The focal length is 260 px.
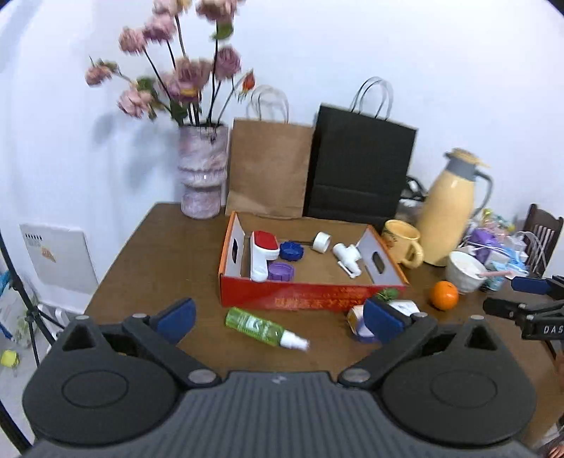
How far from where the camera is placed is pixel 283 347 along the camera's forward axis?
37.6 centimetres

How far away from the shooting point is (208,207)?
67.2 cm

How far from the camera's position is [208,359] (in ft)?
1.11

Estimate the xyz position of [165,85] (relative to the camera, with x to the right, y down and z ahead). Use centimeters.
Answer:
(-26.2, -34.0, 48.6)

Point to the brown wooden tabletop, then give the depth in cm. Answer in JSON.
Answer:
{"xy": [148, 254], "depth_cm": 51.6}

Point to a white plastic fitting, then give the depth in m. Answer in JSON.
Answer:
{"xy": [347, 259], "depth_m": 0.569}

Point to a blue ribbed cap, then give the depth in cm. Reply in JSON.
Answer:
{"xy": [291, 251], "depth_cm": 57.5}

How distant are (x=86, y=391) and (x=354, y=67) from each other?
78.3 cm

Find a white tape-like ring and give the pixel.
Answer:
[322,241]

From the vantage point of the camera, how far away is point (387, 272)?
0.51 m

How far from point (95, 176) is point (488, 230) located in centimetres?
133.0

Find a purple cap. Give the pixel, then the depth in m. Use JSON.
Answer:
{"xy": [281, 271], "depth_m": 0.499}

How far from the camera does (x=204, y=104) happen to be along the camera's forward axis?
62.6 cm

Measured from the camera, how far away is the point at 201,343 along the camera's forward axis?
1.174 ft

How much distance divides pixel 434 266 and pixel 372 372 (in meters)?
0.71

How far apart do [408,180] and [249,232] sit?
0.49m

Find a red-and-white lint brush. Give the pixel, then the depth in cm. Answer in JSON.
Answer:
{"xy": [262, 257], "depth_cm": 47.0}

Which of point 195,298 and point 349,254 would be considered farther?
point 349,254

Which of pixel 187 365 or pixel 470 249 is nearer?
pixel 187 365

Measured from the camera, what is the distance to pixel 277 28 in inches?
20.94

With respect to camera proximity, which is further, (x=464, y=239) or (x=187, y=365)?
(x=464, y=239)

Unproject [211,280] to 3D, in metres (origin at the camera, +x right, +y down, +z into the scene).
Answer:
(-0.131, 0.087, 0.483)

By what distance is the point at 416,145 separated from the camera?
0.71 metres
